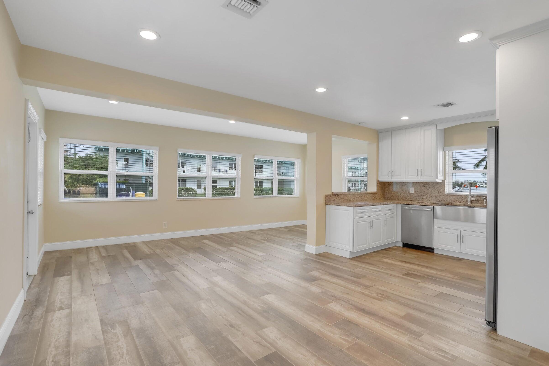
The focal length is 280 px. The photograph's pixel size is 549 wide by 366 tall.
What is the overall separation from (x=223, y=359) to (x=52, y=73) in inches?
123

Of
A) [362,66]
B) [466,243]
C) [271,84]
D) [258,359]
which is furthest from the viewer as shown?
[466,243]

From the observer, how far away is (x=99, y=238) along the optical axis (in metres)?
5.55

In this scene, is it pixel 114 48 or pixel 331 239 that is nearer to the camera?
pixel 114 48

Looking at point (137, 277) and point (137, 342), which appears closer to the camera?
point (137, 342)

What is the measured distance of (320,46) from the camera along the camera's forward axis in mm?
2615

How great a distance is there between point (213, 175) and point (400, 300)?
5.25m

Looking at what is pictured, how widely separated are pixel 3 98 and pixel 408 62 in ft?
11.9

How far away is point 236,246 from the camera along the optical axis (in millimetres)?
5648

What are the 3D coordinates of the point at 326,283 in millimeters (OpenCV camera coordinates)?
(660, 1287, 3555)

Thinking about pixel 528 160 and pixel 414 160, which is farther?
pixel 414 160

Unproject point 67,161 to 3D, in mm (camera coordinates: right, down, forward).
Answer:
(-4006, -413, 5379)

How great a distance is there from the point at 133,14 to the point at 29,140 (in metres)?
2.88

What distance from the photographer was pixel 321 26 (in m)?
2.30

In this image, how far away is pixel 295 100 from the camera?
14.0 feet

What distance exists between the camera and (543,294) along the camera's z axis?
7.06 ft

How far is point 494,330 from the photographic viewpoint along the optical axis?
2.42 meters

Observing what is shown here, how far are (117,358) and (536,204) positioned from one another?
3.41m

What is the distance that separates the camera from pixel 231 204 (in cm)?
732

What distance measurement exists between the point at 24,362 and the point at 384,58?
3.95 m

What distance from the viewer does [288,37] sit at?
8.11 ft

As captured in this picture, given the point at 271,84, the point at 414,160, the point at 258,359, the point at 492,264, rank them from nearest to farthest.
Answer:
the point at 258,359 → the point at 492,264 → the point at 271,84 → the point at 414,160

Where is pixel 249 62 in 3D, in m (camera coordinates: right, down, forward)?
(-0.27, -1.29, 2.97)
